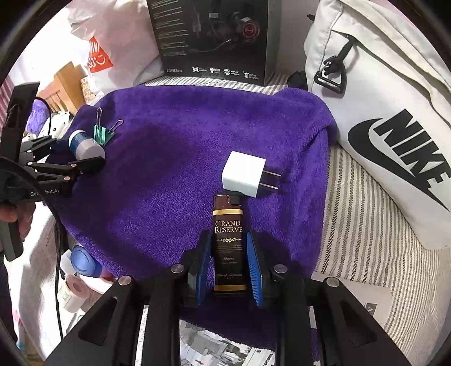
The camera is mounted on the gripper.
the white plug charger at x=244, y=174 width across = 31 mm.
